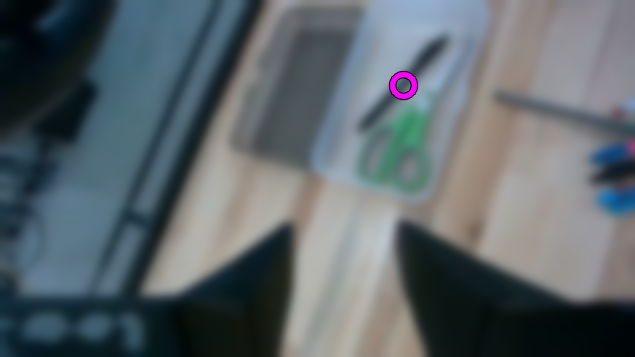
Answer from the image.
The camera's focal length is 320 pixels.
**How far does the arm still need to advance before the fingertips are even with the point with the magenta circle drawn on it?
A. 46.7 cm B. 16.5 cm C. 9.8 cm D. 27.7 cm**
D. 27.7 cm

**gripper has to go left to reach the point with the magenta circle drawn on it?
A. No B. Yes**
A. No

